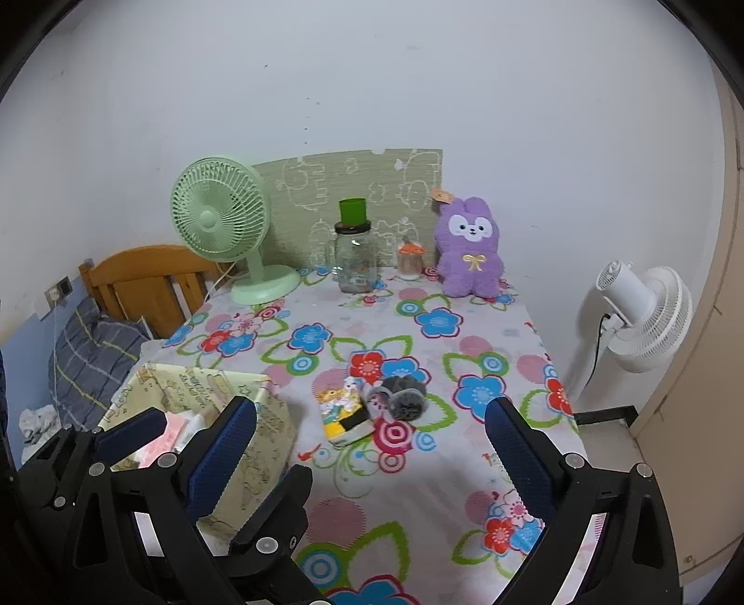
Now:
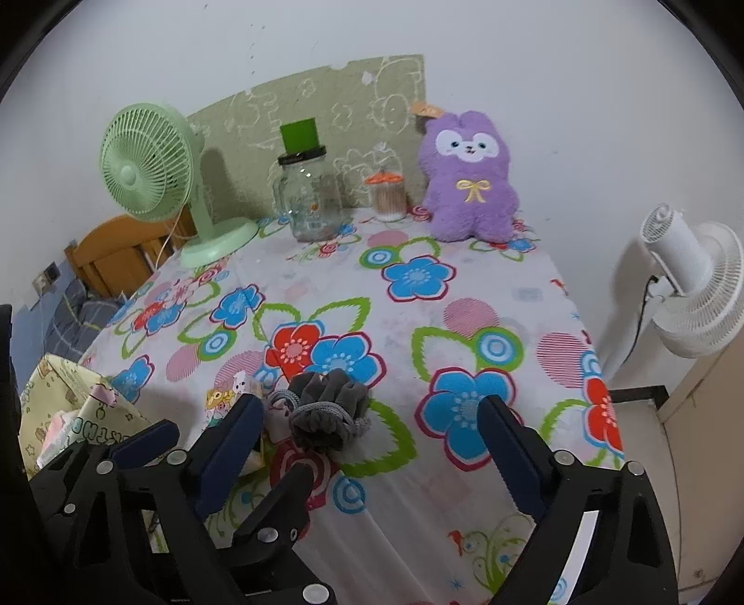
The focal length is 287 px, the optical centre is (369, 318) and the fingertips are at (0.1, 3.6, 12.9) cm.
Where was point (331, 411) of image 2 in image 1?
[416, 393]
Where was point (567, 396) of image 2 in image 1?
[535, 387]
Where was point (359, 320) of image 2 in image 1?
[407, 349]
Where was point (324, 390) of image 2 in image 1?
[406, 384]
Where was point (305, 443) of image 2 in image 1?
[401, 412]
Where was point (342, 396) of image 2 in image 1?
[417, 386]
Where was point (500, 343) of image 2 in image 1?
[494, 361]
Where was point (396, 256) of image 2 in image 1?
[421, 307]
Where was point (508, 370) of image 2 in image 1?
[500, 375]
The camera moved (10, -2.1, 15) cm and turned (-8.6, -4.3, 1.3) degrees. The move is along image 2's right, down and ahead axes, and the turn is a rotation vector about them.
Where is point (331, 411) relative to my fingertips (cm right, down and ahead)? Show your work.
Match in image 1: (416, 393)
Lens distortion: small
With the camera's turn undone = (416, 393) rotated by (8.6, 4.3, -1.3) degrees = (438, 348)
Shift in x = 438 - 331 = 107 px
Pixels from centre = 438 - 369 = 69 px
Depth = (focal length * move right - pixels from centre * move ahead) / shift = (287 * 10 - 69 * 15) / 107 = (2870 - 1035) / 107 = 1835 / 107 = 17.1 cm
Right of the camera ≈ -2.4 cm
Down from the camera ≈ 5.8 cm
From the fingertips = (right, down, depth) - fingertips = (-2.4, 5.8, 17.1) - (0.1, 3.6, 12.9) = (-2.5, 2.2, 4.2) cm
Would the fingertips close on that exact spot? no
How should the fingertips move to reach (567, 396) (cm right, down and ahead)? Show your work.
Match in image 1: (535, 387)
Lens distortion: significant, but it mostly cancels in the depth
With the camera's turn undone = (535, 387) rotated by (8.6, 4.3, -1.3) degrees = (562, 341)
Shift in y = 341 - 396 = -55 px
Pixels from centre = 341 - 318 = 23 px
Depth = (focal length * move down - pixels from centre * move ahead) / shift = (287 * (-2.1) - 23 * 15) / (-55) = (-602.7 - 345) / (-55) = -947.7 / (-55) = 17.2 cm
Right of the camera ≈ 14.8 cm
Down from the camera ≈ 5.8 cm
From the fingertips = (right, down, depth) - fingertips = (14.8, 5.8, 17.2) - (0.1, 3.6, 12.9) = (14.7, 2.2, 4.3) cm
Would the fingertips close on that exact spot? no
